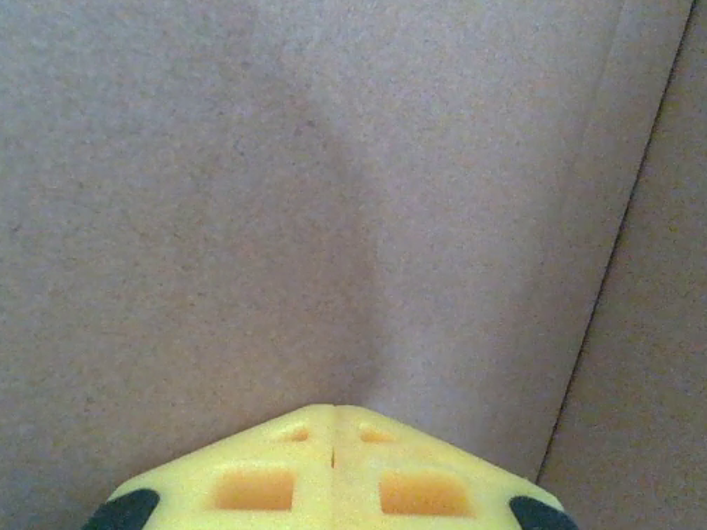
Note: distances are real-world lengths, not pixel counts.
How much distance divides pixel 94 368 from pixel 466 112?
77mm

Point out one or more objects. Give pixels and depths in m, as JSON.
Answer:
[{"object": "cardboard wall", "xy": [163, 140], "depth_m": 0.061}]

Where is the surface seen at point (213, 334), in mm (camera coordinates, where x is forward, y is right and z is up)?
(74, -19, -9)

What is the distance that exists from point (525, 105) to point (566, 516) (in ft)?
0.275

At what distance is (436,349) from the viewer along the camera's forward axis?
115 millimetres

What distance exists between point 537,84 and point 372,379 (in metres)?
0.072

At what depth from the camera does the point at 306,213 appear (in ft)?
0.264

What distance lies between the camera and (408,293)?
4.03 inches

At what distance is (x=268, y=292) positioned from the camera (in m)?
0.079

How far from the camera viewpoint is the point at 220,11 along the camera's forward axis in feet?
0.204

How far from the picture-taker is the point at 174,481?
6.5 cm

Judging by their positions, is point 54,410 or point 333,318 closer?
point 54,410

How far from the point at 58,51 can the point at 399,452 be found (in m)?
0.062

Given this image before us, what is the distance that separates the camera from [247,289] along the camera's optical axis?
0.076 m

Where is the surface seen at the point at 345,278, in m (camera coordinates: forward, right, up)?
(0.089, -0.001, -0.002)

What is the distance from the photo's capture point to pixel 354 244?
88 mm

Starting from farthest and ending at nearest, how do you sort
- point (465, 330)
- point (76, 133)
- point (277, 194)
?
point (465, 330) → point (277, 194) → point (76, 133)
